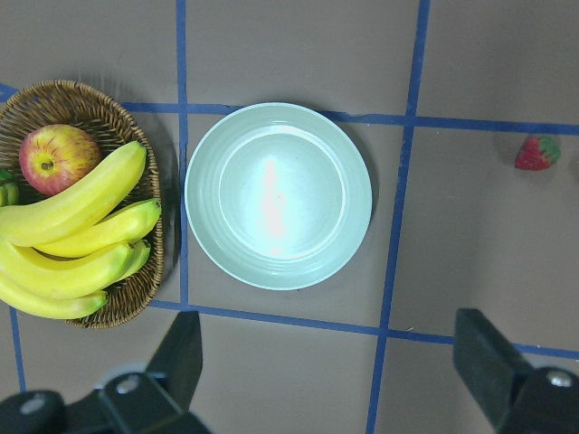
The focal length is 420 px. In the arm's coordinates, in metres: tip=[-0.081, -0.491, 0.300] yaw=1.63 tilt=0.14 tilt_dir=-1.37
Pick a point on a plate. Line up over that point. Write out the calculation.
Plate: at (278, 190)
Spot straight below the gripper: (350, 191)
Error right in the image ≈ -0.077 m
Error up in the image ≈ 0.000 m
Image right, in the arm's axes = (cos(yaw), sin(yaw)) = (cos(1.63), sin(1.63)) = (-0.059, 0.998)
Image up, in the arm's axes = (-sin(yaw), cos(yaw)) = (-0.998, -0.059)
Move = error right × image right + error up × image up = -0.077 × (-0.059, 0.998) + 0.000 × (-0.998, -0.059) = (0.005, -0.077) m
Goal = tip + move = (-0.081, -0.491) + (0.005, -0.077) = (-0.076, -0.568) m
Length of the move = √(0.005² + (-0.077)²) = 0.077 m
Lined up before the move (within 0.02 m)? 0.077 ≥ 0.02, so no
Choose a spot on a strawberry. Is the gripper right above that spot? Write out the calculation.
Strawberry: at (539, 153)
Spot straight below the gripper: (350, 191)
Error right in the image ≈ 0.171 m
Error up in the image ≈ 0.039 m
Image right, in the arm's axes = (cos(yaw), sin(yaw)) = (cos(1.63), sin(1.63)) = (-0.059, 0.998)
Image up, in the arm's axes = (-sin(yaw), cos(yaw)) = (-0.998, -0.059)
Move = error right × image right + error up × image up = 0.171 × (-0.059, 0.998) + 0.039 × (-0.998, -0.059) = (-0.049, 0.168) m
Goal = tip + move = (-0.081, -0.491) + (-0.049, 0.168) = (-0.130, -0.323) m
Length of the move = √((-0.049)² + 0.168²) = 0.175 m
Lined up (within 0.02 m)? 0.175 ≥ 0.02, so no
